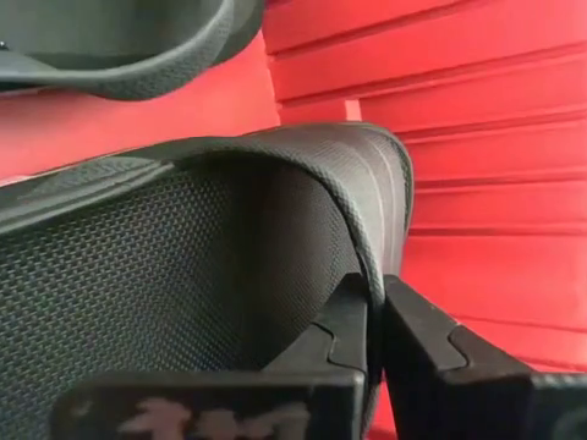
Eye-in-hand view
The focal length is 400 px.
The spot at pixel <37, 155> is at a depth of 16.3cm.
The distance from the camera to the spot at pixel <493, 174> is 21.1cm.
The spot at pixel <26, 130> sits 15.9cm from the camera.
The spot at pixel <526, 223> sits 20.9cm from the camera.
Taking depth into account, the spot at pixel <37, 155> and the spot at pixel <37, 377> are 8.7cm apart.
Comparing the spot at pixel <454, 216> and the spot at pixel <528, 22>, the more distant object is the spot at pixel <454, 216>.
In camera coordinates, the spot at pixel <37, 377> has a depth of 11.9cm.
